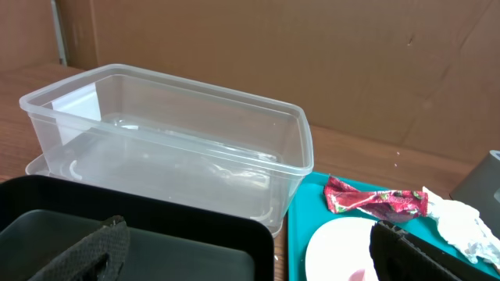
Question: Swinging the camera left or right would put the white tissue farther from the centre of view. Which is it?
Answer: left

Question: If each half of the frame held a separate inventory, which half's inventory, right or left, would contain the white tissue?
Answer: right

